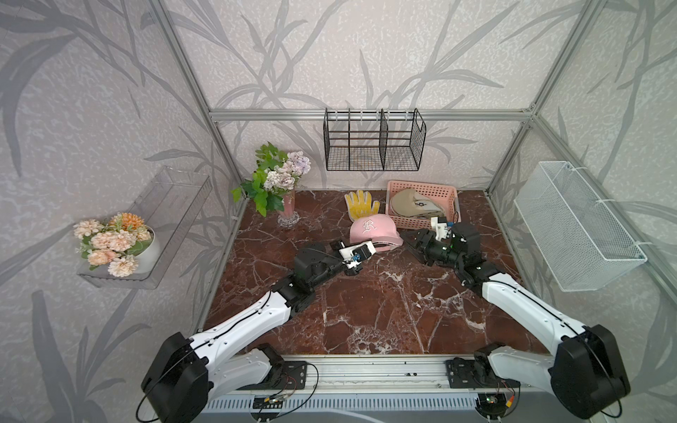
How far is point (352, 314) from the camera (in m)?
0.868
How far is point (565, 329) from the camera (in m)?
0.442
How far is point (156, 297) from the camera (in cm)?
74.3
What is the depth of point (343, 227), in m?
1.099
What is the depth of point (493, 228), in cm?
109.1
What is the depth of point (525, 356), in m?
0.568
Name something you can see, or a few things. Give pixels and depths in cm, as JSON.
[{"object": "pink glass vase", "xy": [288, 218], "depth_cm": 108.6}, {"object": "purple white flower bouquet", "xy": [277, 173], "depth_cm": 85.2}]
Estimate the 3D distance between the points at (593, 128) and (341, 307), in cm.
93.9
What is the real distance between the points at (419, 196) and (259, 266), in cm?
73.0
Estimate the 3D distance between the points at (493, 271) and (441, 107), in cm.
64.4
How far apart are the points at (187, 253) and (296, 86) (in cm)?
68.5
